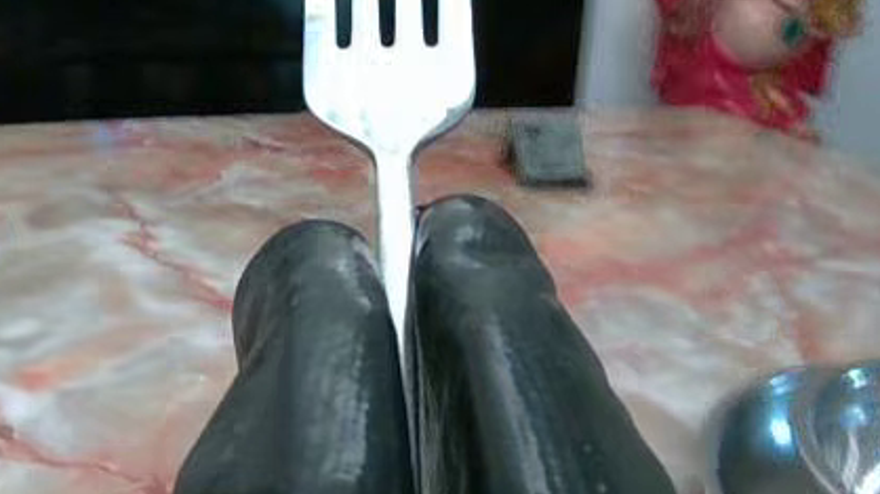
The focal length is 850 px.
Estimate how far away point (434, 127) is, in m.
0.110
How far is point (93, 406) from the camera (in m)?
0.374
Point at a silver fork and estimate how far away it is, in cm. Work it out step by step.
Location: (394, 95)
Endpoints: (312, 110), (468, 110)
Size in the image = 468 − 312 = 156 px
Physical size ≈ 2.0 cm
Distance = focal length × physical size ÷ size in the image = 850 × 2.0 ÷ 156 = 10.9 cm
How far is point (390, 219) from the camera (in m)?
0.104
